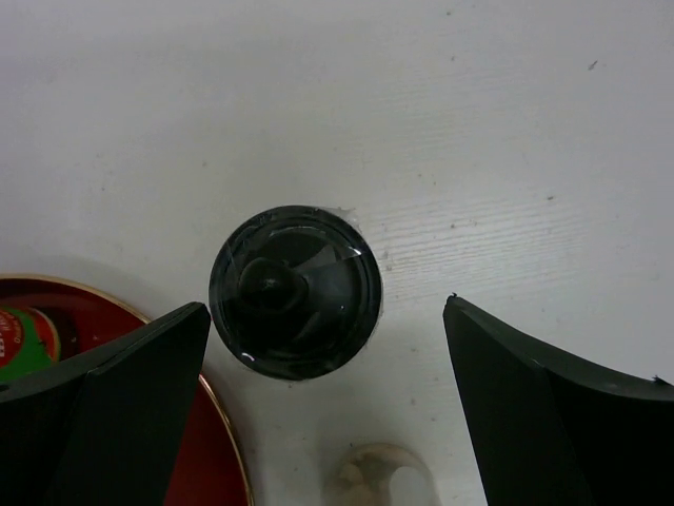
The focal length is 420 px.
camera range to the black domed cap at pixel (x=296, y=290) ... 11.2 cm
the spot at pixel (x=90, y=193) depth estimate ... 27.3 cm
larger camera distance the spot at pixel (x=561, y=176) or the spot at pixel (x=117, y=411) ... the spot at pixel (x=561, y=176)
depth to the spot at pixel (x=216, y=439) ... 24.0 cm
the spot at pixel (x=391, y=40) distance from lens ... 27.0 cm
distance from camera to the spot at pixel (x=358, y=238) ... 14.6 cm
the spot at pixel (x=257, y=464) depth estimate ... 24.2 cm
